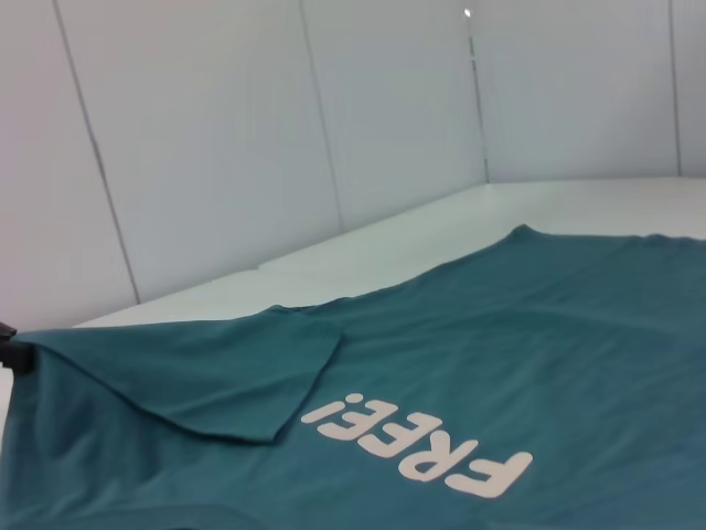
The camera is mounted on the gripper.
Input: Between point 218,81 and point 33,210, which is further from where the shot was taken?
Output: point 218,81
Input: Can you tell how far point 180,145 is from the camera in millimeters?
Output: 972 millimeters
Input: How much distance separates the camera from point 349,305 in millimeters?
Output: 729 millimeters
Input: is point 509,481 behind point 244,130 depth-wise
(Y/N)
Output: N
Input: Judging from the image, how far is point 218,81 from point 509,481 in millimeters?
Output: 803 millimeters
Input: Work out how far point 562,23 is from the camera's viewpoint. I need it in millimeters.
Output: 1174 millimeters
